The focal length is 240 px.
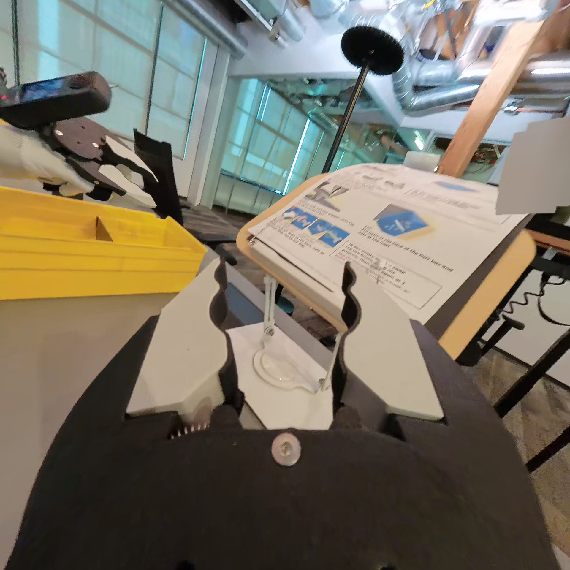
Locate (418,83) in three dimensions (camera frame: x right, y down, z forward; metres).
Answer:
(1.601, -2.413, 2.869)

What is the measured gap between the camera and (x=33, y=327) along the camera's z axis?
30.3 cm

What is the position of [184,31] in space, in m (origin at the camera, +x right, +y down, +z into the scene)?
(-1.692, -4.262, 4.027)

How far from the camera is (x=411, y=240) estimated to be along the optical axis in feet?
0.983

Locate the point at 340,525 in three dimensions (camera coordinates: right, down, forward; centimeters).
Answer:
(0.9, 4.0, 4.0)

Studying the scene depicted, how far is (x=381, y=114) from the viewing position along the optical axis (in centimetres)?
364.6

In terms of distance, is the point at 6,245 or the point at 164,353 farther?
the point at 6,245

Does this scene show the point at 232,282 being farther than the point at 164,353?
Yes

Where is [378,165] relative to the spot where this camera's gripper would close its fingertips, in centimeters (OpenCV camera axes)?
(17.9, -21.5, 30.6)

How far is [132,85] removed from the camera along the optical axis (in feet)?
12.953

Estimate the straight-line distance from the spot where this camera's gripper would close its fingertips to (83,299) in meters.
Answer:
0.393

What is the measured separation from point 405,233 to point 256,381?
11.34 inches

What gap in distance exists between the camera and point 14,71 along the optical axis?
3.145m

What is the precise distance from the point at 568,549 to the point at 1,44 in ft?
21.983

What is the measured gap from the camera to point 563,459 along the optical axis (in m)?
1.689

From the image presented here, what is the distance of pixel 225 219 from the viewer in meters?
4.929

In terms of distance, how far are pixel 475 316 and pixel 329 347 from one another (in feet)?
5.703

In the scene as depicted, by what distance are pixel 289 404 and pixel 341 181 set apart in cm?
36.5

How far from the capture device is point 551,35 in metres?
2.045

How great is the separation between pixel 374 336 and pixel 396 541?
0.168ft

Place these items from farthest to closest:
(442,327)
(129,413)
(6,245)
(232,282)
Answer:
(232,282) > (6,245) > (442,327) > (129,413)

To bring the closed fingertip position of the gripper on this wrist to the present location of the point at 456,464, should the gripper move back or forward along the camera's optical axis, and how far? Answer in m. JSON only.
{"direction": "back", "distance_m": 0.102}

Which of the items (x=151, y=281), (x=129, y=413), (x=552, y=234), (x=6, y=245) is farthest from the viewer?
(x=552, y=234)

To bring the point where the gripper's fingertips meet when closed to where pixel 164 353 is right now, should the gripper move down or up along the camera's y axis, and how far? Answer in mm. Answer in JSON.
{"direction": "down", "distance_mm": 36}

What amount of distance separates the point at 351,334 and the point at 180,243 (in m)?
0.556

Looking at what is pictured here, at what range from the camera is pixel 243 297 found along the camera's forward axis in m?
0.576
